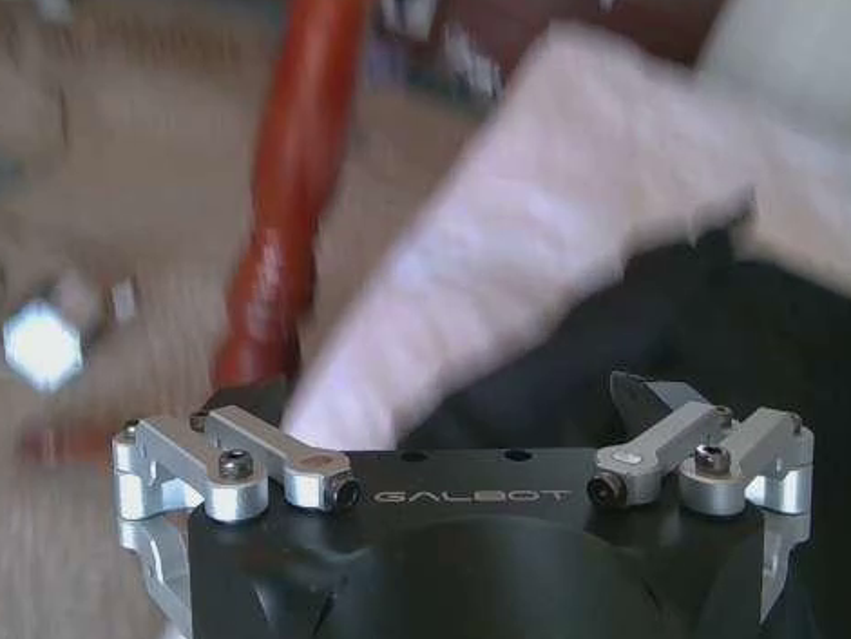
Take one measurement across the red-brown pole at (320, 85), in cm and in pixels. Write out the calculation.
Actual span ≈ 7.5 cm
Edges: (276, 76), (354, 92)
Span in the image = √((354 - 276)² + (92 - 76)²) = 80 px
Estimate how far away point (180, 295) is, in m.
1.465
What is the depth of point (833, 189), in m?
1.235
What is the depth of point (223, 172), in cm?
197.9
